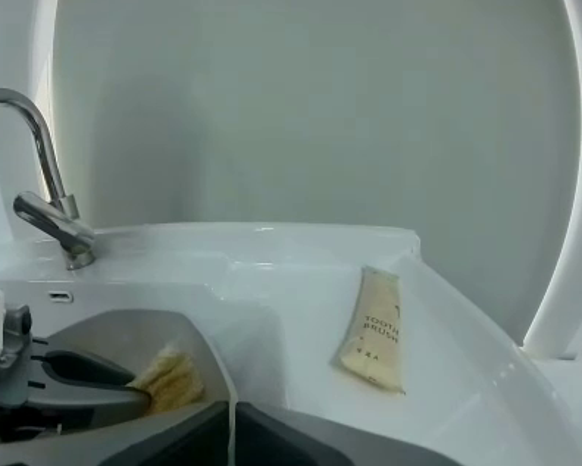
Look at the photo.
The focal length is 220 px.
> does the camera sit more than 39 cm from the flat beige tube at x=378, y=325
no
> how far apart the spot at pixel x=254, y=244 and the flat beige tube at x=378, y=325
As the crow flies, the spot at pixel x=254, y=244 to the flat beige tube at x=378, y=325 is 18.8 cm.
> Looking at this photo, what's the depth of the spot at pixel x=44, y=228?
The image puts the spot at pixel x=44, y=228 at a depth of 15.9 cm.
> In the actual world, the spot at pixel x=44, y=228 is how far from the spot at pixel x=209, y=130?
The straight-line distance between the spot at pixel x=44, y=228 and the spot at pixel x=209, y=130 is 31.9 cm.
> In this picture, how far from the camera is the spot at pixel x=77, y=163?
The distance from the camera to the spot at pixel x=77, y=163 comes out to 36.5 cm.
> Distance of the spot at pixel x=209, y=130 from the lens?
The z-distance from the camera to the spot at pixel x=209, y=130 is 39.4 cm.
